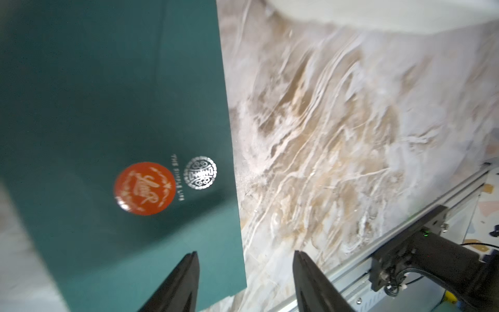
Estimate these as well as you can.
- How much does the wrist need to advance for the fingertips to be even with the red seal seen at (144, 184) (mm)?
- Roughly 21 millimetres.
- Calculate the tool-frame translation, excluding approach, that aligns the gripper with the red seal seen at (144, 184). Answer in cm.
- 5.8 centimetres to the left, 3.2 centimetres up.
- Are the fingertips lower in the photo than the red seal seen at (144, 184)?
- Yes.
